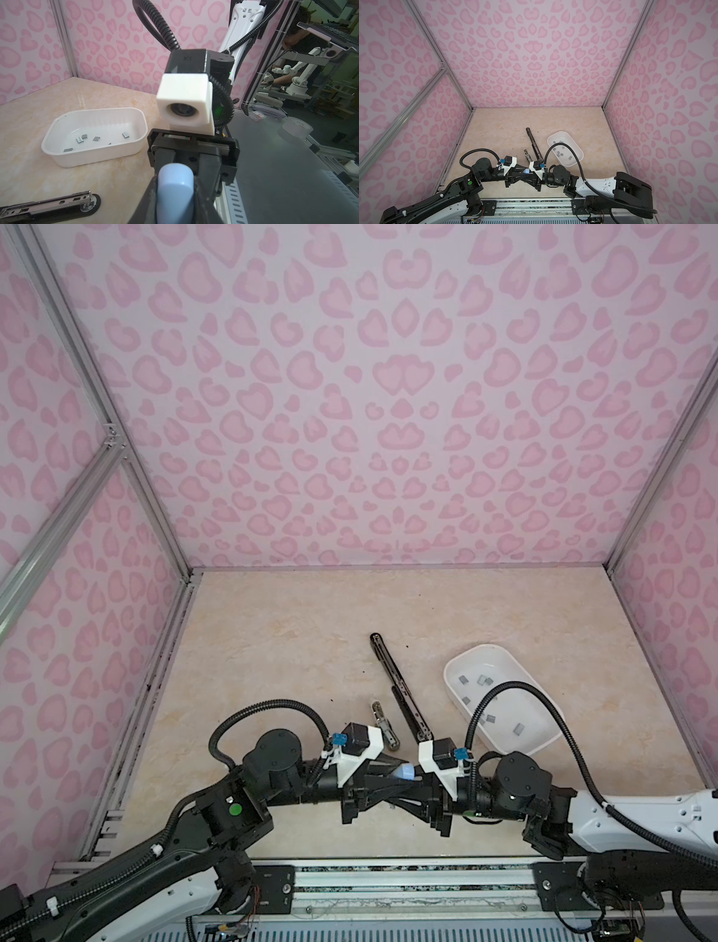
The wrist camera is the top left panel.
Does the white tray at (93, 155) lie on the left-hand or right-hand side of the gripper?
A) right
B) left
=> B)
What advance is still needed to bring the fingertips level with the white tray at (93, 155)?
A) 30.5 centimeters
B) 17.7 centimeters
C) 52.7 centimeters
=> B)
